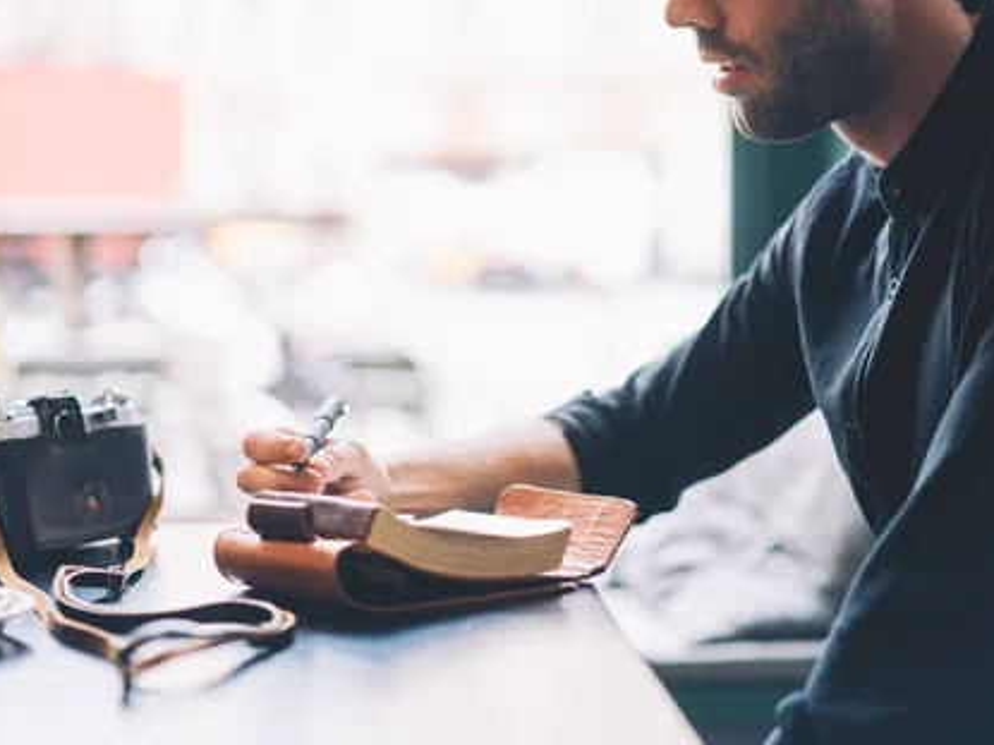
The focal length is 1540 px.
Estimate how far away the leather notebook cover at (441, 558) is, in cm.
105.5
